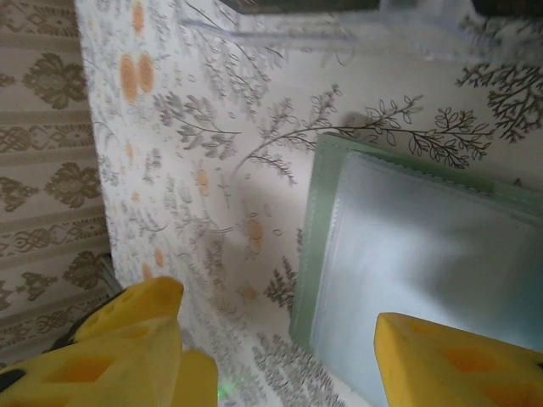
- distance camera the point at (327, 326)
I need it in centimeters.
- Estimated at 15.1 cm.
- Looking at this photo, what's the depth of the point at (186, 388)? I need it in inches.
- About 4.6 in.
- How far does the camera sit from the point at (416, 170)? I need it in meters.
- About 0.104 m.
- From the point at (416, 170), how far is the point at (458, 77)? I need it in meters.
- ~0.028 m
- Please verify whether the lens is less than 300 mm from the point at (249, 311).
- Yes
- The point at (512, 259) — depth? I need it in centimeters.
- Its depth is about 8.7 cm.
